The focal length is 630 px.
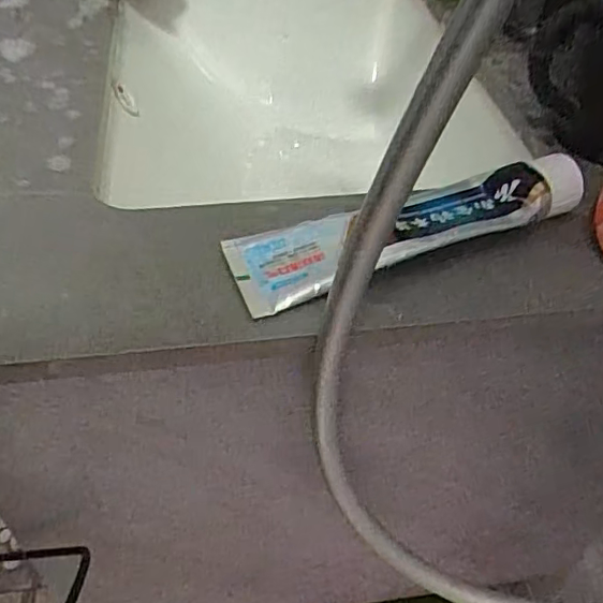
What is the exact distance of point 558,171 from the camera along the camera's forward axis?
34.4cm

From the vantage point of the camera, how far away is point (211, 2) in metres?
0.713

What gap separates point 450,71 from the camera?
191 millimetres

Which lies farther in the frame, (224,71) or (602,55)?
(224,71)

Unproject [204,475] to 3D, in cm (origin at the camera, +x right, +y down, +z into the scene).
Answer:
(-6.0, 10.7, 38.9)

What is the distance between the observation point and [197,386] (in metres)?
0.309

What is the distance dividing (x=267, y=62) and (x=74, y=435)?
639mm

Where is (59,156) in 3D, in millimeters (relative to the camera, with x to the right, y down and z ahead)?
(-146, -87, 381)

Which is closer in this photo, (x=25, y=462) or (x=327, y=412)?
(x=327, y=412)

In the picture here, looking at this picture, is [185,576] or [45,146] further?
[185,576]

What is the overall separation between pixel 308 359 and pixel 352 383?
43 mm

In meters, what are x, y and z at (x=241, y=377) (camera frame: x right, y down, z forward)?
(-0.029, 0.037, 0.308)

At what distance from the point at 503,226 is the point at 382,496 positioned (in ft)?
0.716

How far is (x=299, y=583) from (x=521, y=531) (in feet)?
0.630

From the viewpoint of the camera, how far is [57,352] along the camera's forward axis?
0.275 meters

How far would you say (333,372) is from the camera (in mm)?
291

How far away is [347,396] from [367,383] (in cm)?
1.6

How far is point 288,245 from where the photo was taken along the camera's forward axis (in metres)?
0.323

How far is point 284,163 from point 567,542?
0.474 meters

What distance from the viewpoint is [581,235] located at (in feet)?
1.115

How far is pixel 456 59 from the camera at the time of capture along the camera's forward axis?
0.188 m

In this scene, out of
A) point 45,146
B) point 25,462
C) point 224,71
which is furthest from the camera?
point 224,71

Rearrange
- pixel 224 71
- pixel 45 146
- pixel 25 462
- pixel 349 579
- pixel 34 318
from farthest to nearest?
pixel 224 71, pixel 349 579, pixel 45 146, pixel 25 462, pixel 34 318
